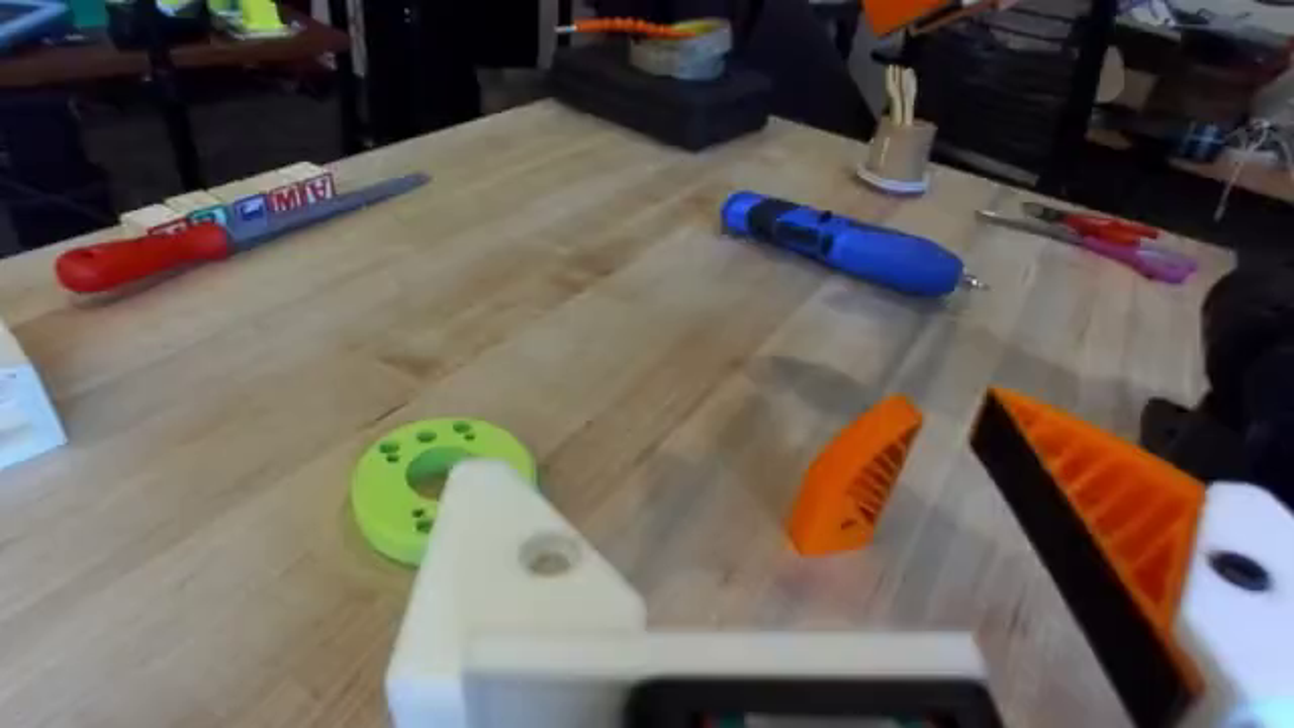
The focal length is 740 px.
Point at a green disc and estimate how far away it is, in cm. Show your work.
Position in the image: (407, 462)
Opposite edges: (361, 527), (502, 429)
Size in pixels = √((502 − 361)² + (527 − 429)²) = 172 px
Actual size ≈ 8.5 cm
Depth = focal length × actual size / size in pixels = 740 × 8.5 / 172 = 36.6 cm
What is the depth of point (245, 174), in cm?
237.6
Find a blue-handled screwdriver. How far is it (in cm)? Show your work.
Position in the image: (886, 255)
Opposite edges: (723, 214), (982, 283)
Size in pixels = √((982 − 723)² + (283 − 214)²) = 268 px
Actual size ≈ 23.4 cm
Depth = focal length × actual size / size in pixels = 740 × 23.4 / 268 = 64.6 cm
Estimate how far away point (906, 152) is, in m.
0.780
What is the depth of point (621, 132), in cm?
85.7
